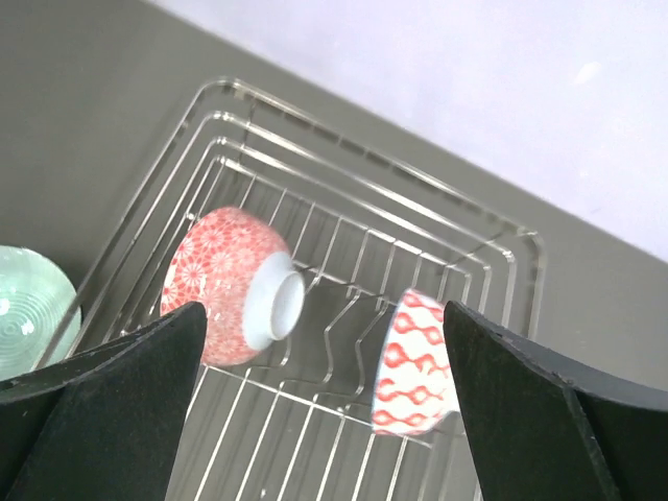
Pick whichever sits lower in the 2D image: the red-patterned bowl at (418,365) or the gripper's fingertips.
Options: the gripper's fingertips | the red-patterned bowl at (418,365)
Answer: the red-patterned bowl at (418,365)
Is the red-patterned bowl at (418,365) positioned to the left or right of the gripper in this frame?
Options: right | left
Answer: right
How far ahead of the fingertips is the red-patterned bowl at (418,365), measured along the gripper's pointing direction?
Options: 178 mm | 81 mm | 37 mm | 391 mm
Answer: 37 mm
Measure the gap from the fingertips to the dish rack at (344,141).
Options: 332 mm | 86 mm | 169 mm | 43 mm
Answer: 332 mm
